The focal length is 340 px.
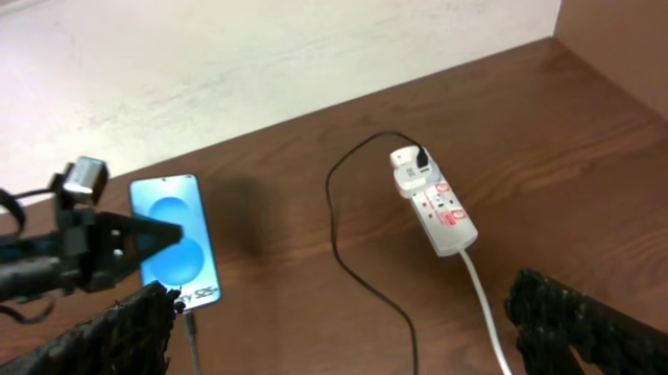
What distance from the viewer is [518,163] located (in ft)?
1.857

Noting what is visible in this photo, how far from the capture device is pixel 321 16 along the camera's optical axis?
24.07 inches

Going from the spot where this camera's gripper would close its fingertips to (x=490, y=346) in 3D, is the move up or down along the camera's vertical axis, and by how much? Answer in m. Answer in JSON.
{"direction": "down", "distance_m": 0.164}

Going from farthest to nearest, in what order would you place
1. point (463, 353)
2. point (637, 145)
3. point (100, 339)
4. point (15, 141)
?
point (15, 141) → point (637, 145) → point (463, 353) → point (100, 339)

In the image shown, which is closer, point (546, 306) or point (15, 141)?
point (546, 306)

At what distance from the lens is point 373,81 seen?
0.739m

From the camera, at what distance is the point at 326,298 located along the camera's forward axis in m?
0.499

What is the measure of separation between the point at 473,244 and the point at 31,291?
51.6 cm

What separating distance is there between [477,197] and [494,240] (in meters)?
0.079

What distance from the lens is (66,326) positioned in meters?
0.567

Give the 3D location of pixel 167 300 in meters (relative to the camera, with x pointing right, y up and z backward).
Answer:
(-0.045, -0.032, -0.094)

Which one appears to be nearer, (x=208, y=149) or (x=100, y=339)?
(x=100, y=339)

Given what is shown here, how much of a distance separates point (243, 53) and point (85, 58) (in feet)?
0.866

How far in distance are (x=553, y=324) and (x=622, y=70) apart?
29.58 inches

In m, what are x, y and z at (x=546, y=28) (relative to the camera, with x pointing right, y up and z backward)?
(0.476, 0.348, -0.740)

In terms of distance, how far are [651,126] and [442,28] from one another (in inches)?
15.61

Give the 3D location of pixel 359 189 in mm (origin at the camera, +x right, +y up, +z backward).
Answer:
(52, -6, -608)

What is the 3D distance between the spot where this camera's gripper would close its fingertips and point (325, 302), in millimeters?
423

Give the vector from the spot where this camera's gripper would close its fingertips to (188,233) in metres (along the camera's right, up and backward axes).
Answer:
(-0.158, -0.019, -0.281)

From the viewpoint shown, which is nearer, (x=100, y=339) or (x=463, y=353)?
(x=100, y=339)

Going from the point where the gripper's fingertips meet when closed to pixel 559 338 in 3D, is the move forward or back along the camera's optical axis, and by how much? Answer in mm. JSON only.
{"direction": "back", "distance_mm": 18}

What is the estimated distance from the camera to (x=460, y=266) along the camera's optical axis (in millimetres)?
483

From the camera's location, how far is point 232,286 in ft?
1.789

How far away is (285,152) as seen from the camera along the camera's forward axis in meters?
0.706

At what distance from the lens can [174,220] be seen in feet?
1.240

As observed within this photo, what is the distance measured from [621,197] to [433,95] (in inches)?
14.61

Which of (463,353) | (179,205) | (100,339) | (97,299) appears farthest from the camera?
(97,299)
